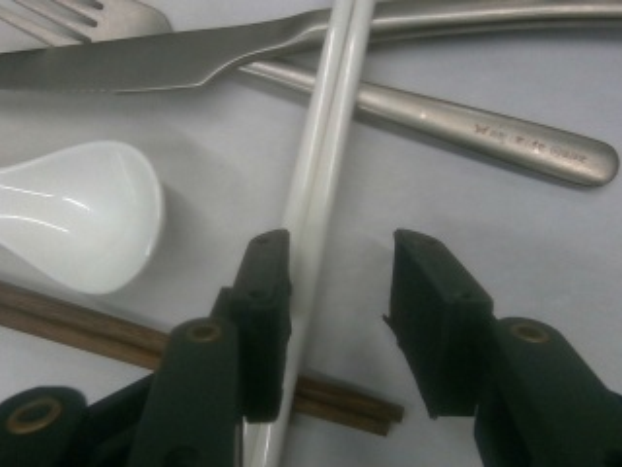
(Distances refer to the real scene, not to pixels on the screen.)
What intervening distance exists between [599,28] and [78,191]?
152mm

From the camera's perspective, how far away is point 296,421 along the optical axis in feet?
0.399

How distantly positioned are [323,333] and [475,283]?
0.058 m

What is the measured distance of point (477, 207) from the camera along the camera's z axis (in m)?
0.118

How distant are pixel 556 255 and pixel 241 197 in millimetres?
89

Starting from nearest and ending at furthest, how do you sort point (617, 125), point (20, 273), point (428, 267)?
point (428, 267)
point (617, 125)
point (20, 273)

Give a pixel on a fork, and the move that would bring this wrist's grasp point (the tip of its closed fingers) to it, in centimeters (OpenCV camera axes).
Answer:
(475, 121), offset (3.9, -3.8, 0.5)

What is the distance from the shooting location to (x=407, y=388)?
118 mm

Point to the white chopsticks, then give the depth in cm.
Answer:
[329, 146], 11.9 cm

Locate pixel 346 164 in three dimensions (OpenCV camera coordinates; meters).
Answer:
(0.010, -0.020, 0.123)

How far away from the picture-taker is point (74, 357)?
13.1 centimetres

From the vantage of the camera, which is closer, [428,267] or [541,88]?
[428,267]

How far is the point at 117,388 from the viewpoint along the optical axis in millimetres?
129

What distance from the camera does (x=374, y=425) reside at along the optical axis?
11.6cm

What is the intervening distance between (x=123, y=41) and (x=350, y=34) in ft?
0.222

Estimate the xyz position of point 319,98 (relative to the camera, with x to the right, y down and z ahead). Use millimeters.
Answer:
(2, -38, 118)

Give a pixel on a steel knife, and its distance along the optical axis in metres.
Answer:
[86, 63], 0.124 metres

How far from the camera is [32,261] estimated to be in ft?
0.399

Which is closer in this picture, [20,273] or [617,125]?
[617,125]

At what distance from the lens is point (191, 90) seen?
13.0 centimetres
